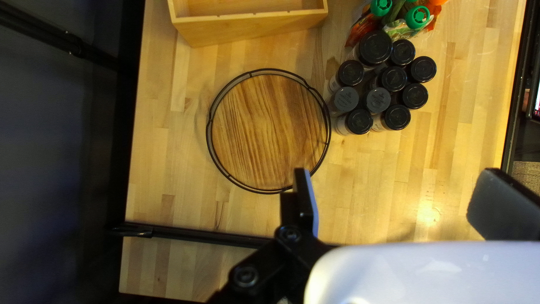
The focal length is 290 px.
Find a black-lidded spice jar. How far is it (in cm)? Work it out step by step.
Location: (355, 122)
Opposite edges: (352, 111), (354, 134)
Apparent size = √((354 - 352)² + (134 - 111)²) = 23 px
Real size ≈ 3.9 cm
Depth = focal length × real size / apparent size = 290 × 3.9 / 23 = 49.2 cm
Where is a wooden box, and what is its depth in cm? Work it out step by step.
Location: (211, 21)
Opposite edges: (172, 23), (320, 23)
Apparent size = 320 - 172 = 148 px
Real size ≈ 27.2 cm
Depth = focal length × real size / apparent size = 290 × 27.2 / 148 = 53.3 cm
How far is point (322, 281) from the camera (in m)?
0.073
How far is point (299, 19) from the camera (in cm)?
53.3
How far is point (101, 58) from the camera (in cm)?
72.2
